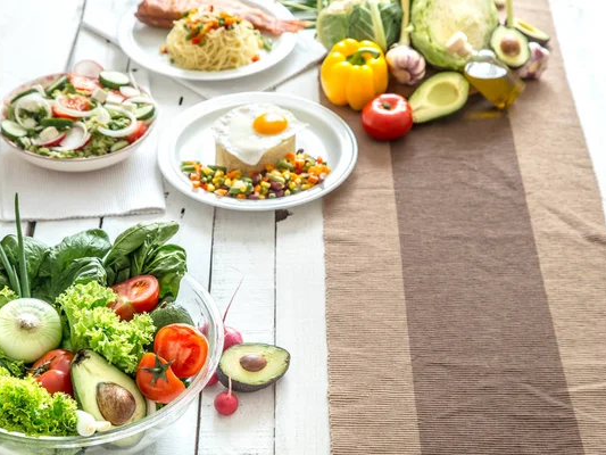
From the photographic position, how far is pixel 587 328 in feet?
6.96

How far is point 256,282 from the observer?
2.22m

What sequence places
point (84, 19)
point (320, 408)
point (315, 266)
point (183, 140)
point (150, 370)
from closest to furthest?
point (150, 370)
point (320, 408)
point (315, 266)
point (183, 140)
point (84, 19)

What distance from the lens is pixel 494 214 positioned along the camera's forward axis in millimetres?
2481

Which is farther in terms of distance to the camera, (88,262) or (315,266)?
(315,266)

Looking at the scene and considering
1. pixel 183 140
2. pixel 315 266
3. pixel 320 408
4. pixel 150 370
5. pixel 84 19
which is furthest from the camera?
pixel 84 19

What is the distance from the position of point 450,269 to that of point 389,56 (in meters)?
1.05

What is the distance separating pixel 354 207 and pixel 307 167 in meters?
0.21

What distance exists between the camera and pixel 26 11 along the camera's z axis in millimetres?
3356

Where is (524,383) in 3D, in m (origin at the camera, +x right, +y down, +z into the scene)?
(0.53, 0.38, 1.97)

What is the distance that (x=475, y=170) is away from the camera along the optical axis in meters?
2.66

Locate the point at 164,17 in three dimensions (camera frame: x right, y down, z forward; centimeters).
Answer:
(-54, -81, 316)

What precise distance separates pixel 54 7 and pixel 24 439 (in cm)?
238

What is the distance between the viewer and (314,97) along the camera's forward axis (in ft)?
9.81

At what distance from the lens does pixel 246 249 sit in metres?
2.33

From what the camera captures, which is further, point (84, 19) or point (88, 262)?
point (84, 19)

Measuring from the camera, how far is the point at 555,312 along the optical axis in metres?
2.16

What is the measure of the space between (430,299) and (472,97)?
109 cm

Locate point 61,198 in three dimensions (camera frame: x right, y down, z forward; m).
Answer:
(-0.73, -0.09, 2.45)

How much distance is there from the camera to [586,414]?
1905mm

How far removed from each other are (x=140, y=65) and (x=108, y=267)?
135cm

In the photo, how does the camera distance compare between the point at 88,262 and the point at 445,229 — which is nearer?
the point at 88,262

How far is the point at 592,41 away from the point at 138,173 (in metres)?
1.94
